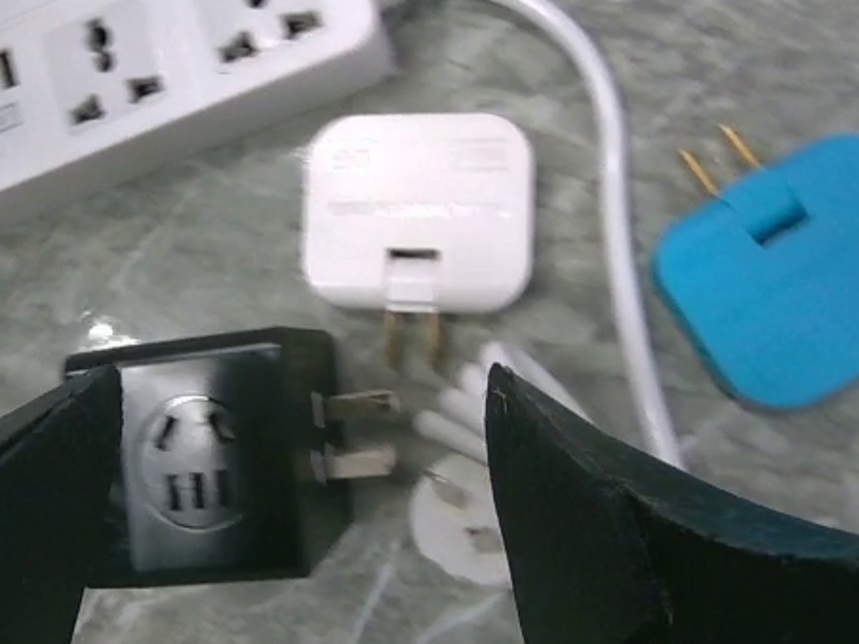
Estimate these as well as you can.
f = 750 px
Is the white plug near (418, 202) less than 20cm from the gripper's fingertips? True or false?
true
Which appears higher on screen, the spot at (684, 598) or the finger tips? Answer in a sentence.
In the frame, the finger tips appear higher than the spot at (684, 598).
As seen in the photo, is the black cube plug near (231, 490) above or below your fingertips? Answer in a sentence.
In the photo, the black cube plug near (231, 490) is below the fingertips.
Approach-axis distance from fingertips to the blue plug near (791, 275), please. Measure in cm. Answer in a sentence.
The gripper's remaining advance to be level with the blue plug near (791, 275) is 5cm.
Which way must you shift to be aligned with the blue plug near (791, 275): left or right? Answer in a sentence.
To center on the blue plug near (791, 275), the arm must translate right.
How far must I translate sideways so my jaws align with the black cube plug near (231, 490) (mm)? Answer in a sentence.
I need to move sideways to line up with the black cube plug near (231, 490), and the move is 16mm left.
